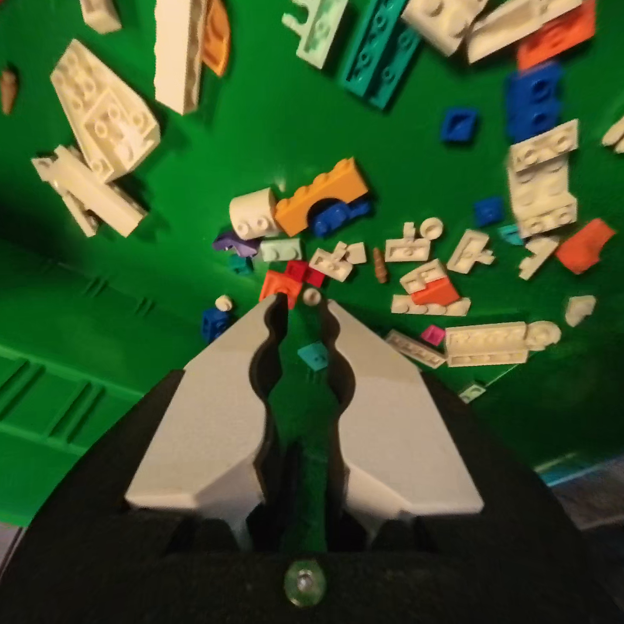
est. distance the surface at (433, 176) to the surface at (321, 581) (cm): 12
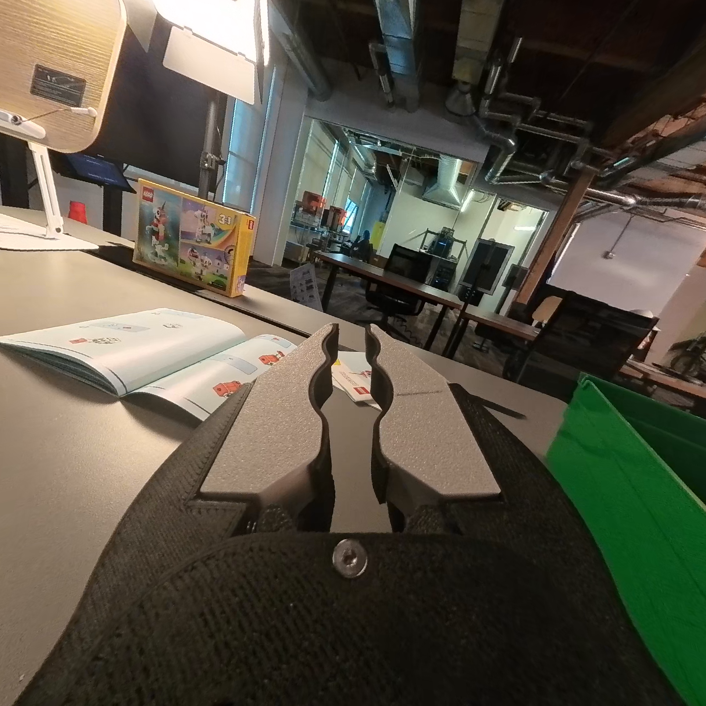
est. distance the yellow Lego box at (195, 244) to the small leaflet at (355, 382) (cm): 38
